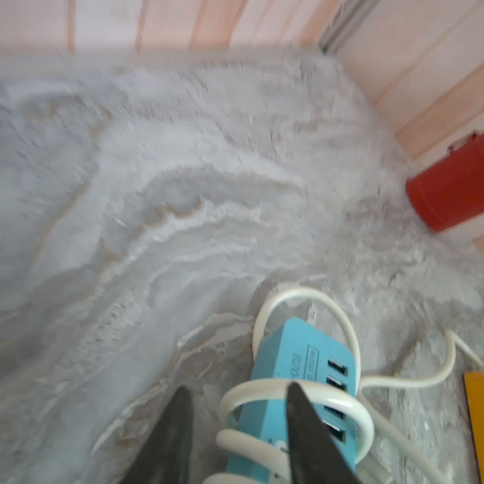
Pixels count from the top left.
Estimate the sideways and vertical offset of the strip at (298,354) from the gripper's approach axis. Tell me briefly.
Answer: Go 3.0 cm right and 2.8 cm down.
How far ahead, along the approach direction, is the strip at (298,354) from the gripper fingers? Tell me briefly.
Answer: 4.2 cm more.
